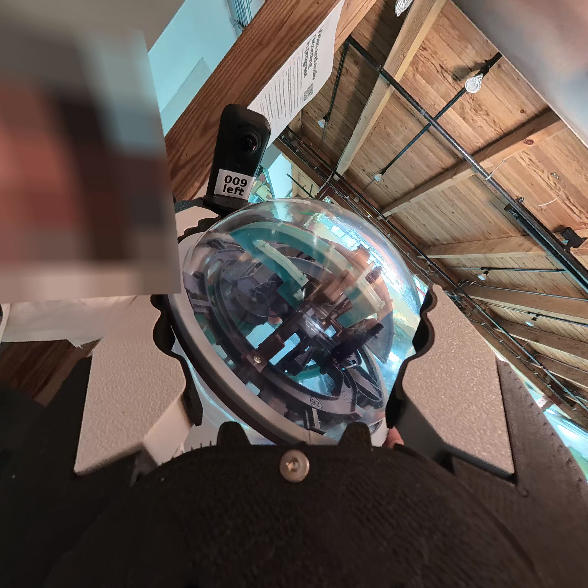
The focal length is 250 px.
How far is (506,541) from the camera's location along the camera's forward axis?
1.61 inches

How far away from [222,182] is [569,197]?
11.457 ft

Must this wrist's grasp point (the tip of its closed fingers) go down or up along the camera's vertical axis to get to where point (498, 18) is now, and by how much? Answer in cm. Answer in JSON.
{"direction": "up", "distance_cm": 97.6}

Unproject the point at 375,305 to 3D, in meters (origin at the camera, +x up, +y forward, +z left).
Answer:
(-0.006, 0.123, -0.040)

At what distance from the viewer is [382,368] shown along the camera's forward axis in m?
0.12

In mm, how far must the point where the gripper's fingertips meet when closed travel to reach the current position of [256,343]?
61

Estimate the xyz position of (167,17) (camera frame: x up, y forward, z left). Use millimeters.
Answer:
(2586, 2310, 1180)

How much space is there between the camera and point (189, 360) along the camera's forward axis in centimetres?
10.0

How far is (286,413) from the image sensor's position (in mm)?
96

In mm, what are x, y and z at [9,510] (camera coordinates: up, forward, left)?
(-41, 47, 54)

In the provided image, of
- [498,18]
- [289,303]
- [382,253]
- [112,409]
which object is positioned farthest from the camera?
[498,18]

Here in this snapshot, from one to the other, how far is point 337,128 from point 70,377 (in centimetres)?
511.4

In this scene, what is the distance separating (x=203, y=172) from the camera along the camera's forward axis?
2.467 ft

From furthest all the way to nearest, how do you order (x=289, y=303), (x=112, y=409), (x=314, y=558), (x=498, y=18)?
(x=498, y=18), (x=289, y=303), (x=112, y=409), (x=314, y=558)

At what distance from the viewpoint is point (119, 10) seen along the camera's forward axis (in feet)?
7.12

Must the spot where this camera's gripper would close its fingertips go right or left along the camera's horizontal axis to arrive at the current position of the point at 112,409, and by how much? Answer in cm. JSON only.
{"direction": "left", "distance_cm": 4.7}

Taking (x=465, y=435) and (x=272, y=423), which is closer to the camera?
(x=465, y=435)

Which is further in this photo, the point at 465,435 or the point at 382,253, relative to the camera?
the point at 382,253

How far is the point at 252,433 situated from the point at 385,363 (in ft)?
0.22

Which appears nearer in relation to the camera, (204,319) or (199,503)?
(199,503)

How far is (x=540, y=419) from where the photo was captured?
0.204 feet

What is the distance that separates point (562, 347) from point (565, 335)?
22.4cm

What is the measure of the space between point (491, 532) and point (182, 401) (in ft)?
0.23

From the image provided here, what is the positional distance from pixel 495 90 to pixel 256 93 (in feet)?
8.17

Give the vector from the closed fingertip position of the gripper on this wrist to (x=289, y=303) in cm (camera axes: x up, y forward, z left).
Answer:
(-1.9, -3.8, 0.2)

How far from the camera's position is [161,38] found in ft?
7.79

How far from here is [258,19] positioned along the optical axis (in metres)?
0.70
